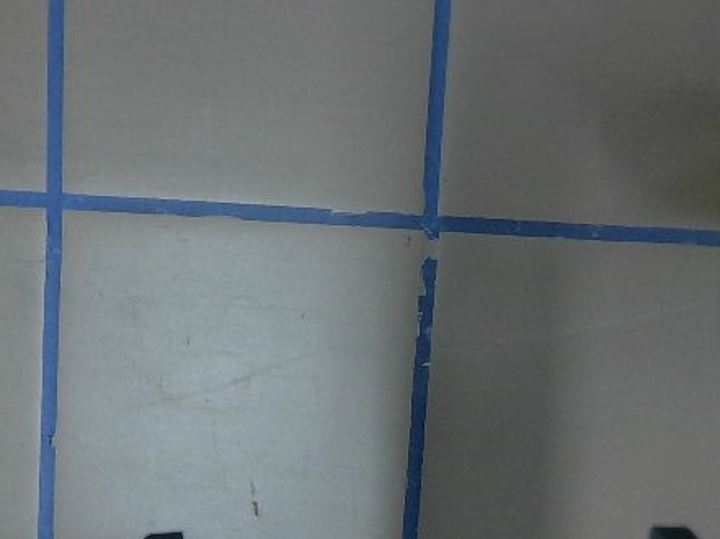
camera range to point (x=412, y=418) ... 49 centimetres.
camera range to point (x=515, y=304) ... 48 centimetres.
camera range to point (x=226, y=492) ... 50 centimetres.
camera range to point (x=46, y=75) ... 47 centimetres.
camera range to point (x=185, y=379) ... 49 centimetres.
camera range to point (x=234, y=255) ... 48 centimetres.
